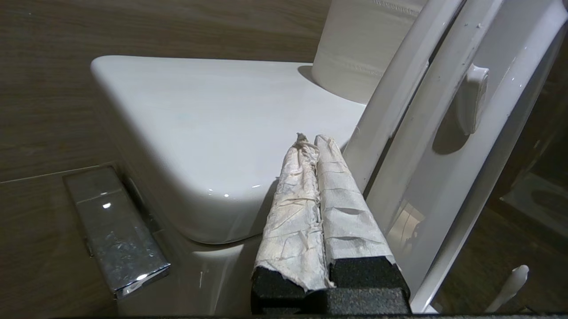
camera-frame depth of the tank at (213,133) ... 151 millimetres
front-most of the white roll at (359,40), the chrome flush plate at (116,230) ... The chrome flush plate
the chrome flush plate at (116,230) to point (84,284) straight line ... 433 millimetres
